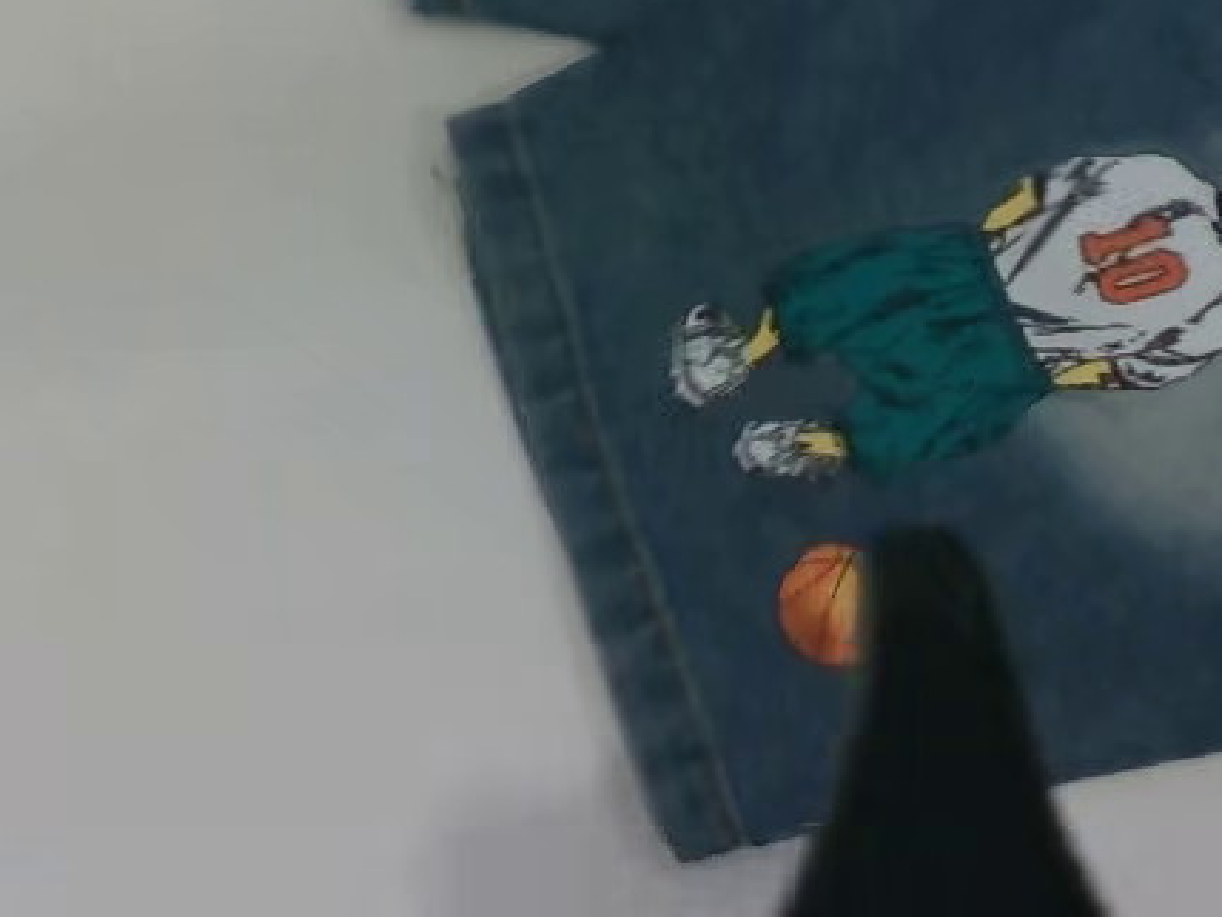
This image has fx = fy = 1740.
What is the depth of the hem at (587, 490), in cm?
39.0
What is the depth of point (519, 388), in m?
0.396
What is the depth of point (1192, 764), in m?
0.374
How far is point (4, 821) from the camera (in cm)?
37.3
